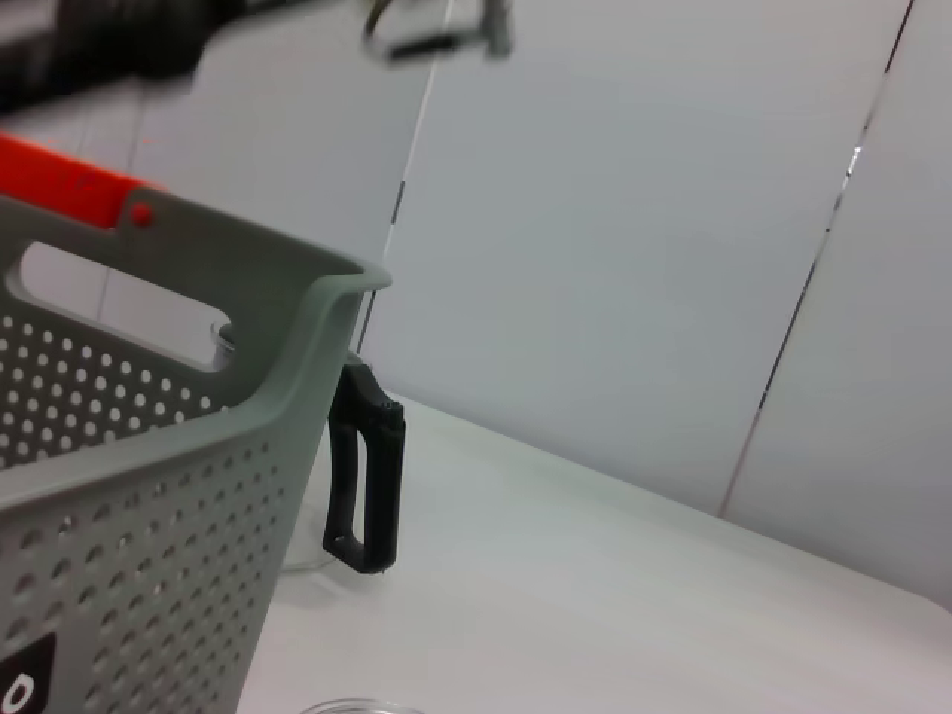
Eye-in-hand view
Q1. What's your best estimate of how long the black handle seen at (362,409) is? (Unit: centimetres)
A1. 10.8 cm

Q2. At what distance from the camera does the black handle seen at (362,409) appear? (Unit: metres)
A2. 0.471 m

